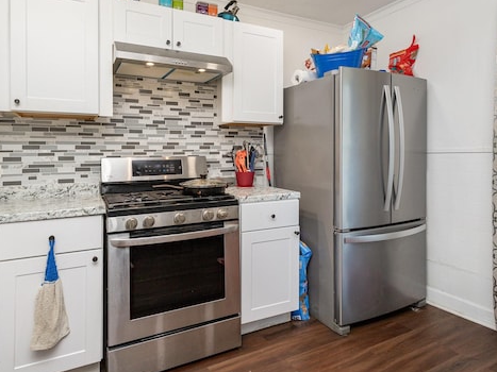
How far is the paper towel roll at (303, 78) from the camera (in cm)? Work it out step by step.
Edge pixels: (291, 78), (314, 72)
True size ≈ 19.5 cm
Apparent size = √((314 − 291)² + (78 − 72)²) = 24 px
Focal length ≈ 320 px
Distance = focal length × true size / apparent size = 320 × 19.5 / 24 = 260.0 cm
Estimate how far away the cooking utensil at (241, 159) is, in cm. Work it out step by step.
Edge pixels: (240, 148), (241, 172)
True size ≈ 19.1 cm
Apparent size = √((241 − 240)² + (172 − 148)²) = 24 px
Distance = focal length × true size / apparent size = 320 × 19.1 / 24 = 254.7 cm
